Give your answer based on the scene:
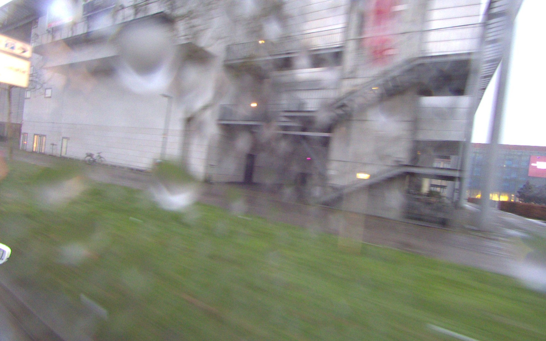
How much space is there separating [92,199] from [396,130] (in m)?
12.3

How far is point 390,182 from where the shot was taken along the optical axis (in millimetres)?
13255

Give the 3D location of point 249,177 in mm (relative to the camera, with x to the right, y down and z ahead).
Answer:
(-2117, -46, 24016)

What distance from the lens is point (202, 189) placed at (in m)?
14.9

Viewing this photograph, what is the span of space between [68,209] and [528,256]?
1137 centimetres

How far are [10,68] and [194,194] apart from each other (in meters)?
7.68

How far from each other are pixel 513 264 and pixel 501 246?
2259 millimetres

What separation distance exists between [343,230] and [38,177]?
1121cm

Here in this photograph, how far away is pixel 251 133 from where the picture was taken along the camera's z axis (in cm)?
2308

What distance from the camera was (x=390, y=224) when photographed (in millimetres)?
10004

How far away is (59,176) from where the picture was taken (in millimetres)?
11021

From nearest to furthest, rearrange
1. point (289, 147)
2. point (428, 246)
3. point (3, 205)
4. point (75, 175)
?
point (3, 205) < point (428, 246) < point (75, 175) < point (289, 147)

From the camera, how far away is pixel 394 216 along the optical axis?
13.1 metres

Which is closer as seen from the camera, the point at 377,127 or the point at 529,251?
the point at 529,251

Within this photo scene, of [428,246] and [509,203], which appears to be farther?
[509,203]

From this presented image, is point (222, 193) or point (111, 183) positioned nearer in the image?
point (111, 183)

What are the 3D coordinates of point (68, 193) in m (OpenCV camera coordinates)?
(-5.65, 0.42, 7.71)

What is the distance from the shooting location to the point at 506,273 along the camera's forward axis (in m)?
5.53

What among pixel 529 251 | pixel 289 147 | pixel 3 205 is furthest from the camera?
pixel 289 147

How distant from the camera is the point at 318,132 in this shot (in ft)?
57.5

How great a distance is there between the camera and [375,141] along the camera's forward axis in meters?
13.7

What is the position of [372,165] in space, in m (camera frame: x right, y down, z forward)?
(4.78, -0.59, 13.67)

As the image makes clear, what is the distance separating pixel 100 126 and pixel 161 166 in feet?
53.3
